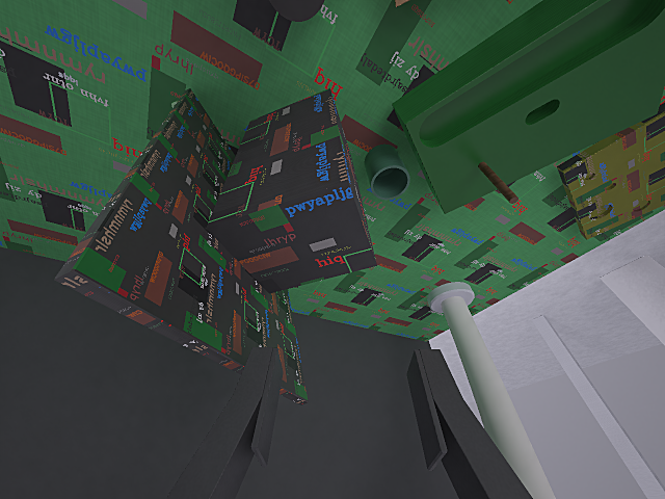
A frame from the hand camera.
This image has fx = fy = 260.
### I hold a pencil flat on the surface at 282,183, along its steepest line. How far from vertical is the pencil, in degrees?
~0°

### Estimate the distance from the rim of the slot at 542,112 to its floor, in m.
~0.014m

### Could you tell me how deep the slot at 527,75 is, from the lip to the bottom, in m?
~0.015m

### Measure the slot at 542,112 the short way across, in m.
~0.014m

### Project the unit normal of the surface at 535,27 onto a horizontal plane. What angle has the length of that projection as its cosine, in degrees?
~0°

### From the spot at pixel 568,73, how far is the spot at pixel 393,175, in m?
~0.166m

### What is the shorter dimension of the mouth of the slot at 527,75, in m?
~0.034m

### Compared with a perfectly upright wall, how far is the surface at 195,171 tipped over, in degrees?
~12°

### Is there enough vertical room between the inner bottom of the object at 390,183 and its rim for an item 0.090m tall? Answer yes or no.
No

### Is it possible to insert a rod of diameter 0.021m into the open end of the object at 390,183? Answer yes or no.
Yes

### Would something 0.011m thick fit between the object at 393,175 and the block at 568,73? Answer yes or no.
Yes

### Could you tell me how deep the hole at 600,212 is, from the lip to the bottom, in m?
~0.006m

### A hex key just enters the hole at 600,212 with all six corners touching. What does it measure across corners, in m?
~0.029m

